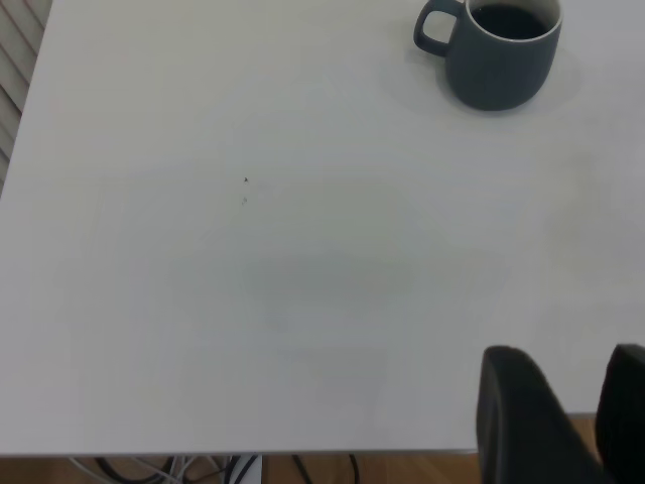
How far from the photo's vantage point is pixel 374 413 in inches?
18.14

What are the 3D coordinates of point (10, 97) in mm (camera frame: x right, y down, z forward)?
(-308, -147, 602)

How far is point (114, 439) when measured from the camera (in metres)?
0.46

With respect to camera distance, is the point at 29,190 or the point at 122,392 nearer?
the point at 122,392

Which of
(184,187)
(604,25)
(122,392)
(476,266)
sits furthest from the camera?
(604,25)

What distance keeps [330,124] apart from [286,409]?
26.4 centimetres

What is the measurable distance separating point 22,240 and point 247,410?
0.812 ft

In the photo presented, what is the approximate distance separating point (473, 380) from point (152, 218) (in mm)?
299

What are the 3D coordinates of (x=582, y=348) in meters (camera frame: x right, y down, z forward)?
(0.194, 0.076, 0.477)

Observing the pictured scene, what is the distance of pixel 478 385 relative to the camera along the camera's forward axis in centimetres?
46.5

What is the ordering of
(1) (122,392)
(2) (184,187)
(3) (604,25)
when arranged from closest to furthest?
(1) (122,392) < (2) (184,187) < (3) (604,25)

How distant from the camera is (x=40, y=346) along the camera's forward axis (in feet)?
1.61

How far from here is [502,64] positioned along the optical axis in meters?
0.53

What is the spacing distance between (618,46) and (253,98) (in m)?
0.36

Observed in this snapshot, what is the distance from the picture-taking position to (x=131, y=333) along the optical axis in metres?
0.49

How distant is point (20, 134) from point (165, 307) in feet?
0.76

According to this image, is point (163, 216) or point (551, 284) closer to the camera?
point (551, 284)

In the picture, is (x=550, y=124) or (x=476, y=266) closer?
(x=476, y=266)

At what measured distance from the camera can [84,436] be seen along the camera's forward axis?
460mm

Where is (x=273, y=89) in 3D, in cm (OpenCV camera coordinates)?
(-5.4, -15.4, 59.6)

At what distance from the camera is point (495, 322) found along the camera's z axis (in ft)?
1.60

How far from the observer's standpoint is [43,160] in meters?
0.57

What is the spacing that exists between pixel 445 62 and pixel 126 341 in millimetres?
382
